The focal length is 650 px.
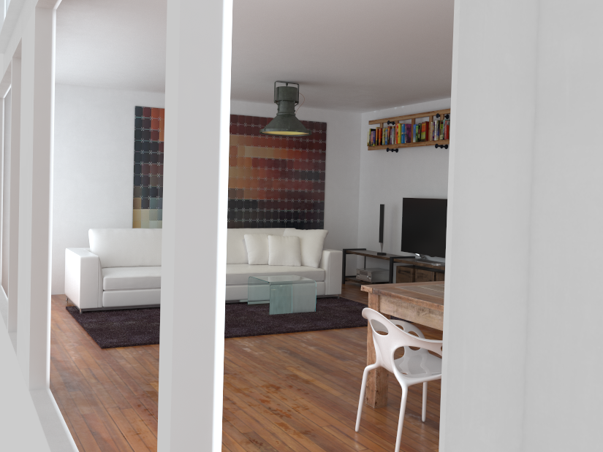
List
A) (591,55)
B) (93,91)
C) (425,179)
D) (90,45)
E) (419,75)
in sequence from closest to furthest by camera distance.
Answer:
(591,55) < (90,45) < (419,75) < (93,91) < (425,179)

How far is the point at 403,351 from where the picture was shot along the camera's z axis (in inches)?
213

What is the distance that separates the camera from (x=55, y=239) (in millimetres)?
7669

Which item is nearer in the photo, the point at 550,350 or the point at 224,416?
the point at 550,350

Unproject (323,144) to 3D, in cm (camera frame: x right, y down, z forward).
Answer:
(32, -117, 932)

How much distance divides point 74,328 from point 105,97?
320 centimetres

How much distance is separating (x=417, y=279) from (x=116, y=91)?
4.36m

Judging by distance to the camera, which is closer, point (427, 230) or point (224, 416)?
point (224, 416)

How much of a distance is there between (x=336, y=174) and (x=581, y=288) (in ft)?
29.4

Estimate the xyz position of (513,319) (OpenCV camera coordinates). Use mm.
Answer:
(194, 85, 598)

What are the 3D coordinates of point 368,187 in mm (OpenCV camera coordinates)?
(980, -566, 9456)

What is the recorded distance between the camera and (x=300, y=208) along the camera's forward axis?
9208mm

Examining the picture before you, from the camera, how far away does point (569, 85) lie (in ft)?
1.85

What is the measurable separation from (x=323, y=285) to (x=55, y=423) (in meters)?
4.93

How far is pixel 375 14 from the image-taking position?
14.2 feet

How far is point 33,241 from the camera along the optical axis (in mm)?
3517

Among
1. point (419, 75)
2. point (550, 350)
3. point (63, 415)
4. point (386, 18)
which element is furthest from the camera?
point (419, 75)

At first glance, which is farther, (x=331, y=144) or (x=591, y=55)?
(x=331, y=144)

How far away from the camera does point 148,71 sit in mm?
6626

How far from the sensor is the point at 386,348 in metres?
3.32

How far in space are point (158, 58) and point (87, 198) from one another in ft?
8.44

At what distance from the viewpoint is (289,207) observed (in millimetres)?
9120

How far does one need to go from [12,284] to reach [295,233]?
388 cm
